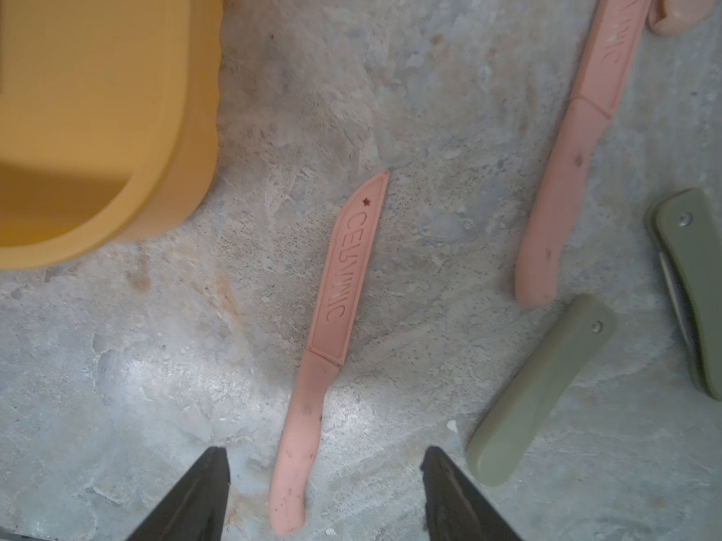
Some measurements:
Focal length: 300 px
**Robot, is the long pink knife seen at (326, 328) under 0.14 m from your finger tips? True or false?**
True

